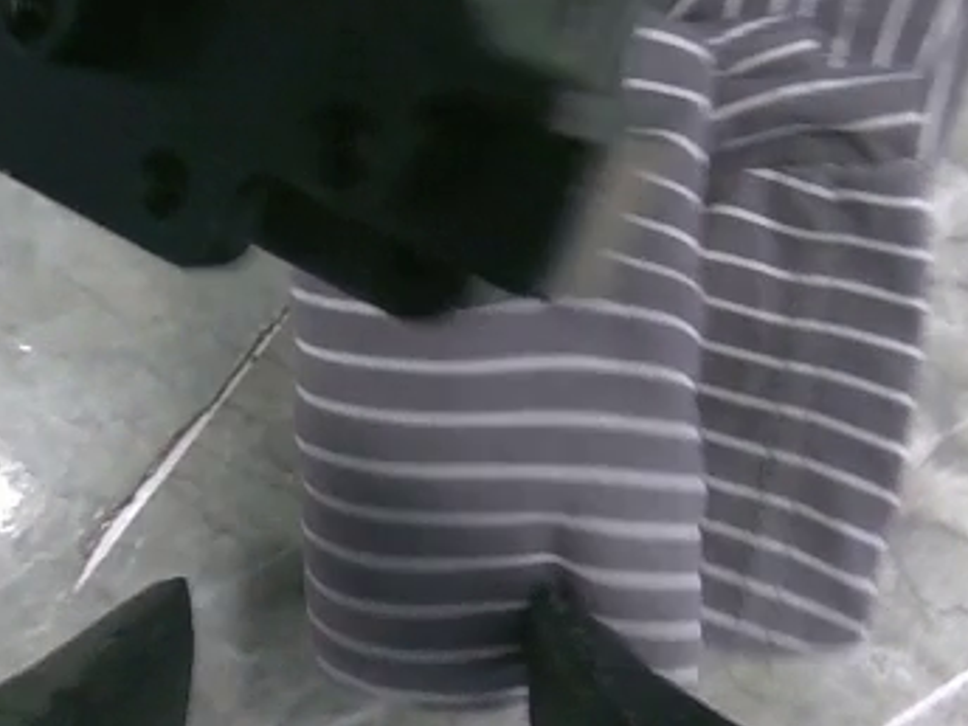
Query: how far is the striped fabric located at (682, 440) in front of gripper along the direction its pointing
Report lengths in millimeters. A rough figure will do.
Result: 21 mm
Query: How far must I translate sideways so my jaws align with the striped fabric, in millimeters? A rough figure will do.
Result: 45 mm to the right
